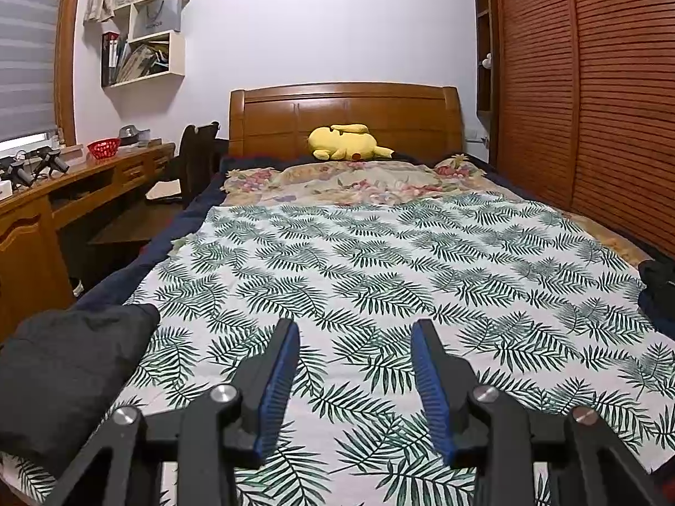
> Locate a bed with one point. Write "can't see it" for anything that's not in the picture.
(360, 260)
